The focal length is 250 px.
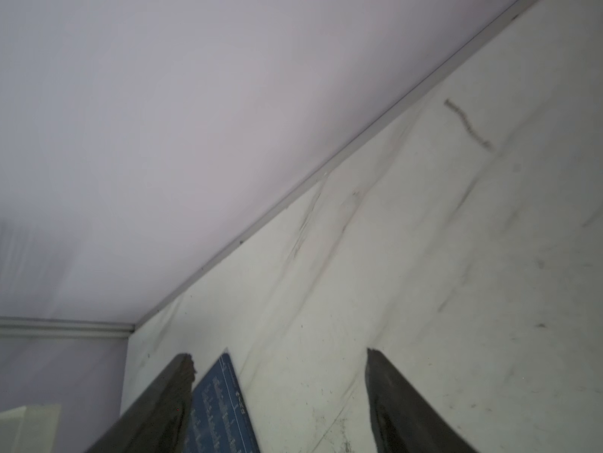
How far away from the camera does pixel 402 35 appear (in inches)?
10.45

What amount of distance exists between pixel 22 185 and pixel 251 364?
1.165ft

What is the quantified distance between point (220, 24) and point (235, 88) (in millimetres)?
55

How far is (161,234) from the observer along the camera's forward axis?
0.41m

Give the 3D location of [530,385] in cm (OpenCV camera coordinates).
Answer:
(14.6, 9.5, 18.3)

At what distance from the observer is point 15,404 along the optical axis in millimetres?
483

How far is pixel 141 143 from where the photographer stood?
27.5 cm

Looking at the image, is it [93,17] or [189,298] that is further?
[189,298]

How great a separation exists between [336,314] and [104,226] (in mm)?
362

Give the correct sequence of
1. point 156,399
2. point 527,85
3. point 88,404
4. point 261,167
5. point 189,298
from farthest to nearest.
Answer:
point 88,404 → point 189,298 → point 261,167 → point 527,85 → point 156,399

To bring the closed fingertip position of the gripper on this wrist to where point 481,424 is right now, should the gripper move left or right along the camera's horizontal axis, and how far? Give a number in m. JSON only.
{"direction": "right", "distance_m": 0.133}

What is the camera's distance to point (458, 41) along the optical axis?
0.942 feet

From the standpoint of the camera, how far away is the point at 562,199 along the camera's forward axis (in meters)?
0.20

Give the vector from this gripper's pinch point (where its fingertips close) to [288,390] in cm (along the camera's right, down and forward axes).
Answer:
(-0.5, 12.7, 20.0)

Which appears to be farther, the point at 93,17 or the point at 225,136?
the point at 225,136

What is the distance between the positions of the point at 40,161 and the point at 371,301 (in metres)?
0.39

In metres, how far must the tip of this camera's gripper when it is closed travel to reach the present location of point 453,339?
0.18

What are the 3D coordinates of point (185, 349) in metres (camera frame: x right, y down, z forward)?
(-0.215, 0.212, 0.455)

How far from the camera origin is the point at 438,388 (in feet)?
0.69

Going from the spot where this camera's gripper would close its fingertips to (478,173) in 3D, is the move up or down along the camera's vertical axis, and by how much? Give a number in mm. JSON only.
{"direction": "up", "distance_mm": 91}

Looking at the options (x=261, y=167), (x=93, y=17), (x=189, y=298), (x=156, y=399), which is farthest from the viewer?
(x=189, y=298)

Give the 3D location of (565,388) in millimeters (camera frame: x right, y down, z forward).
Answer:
(158, 91, 174)

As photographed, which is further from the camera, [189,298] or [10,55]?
[189,298]

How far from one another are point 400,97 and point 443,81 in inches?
2.25

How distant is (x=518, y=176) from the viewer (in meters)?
0.21

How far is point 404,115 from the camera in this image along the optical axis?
292 mm

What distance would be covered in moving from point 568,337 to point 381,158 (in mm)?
195
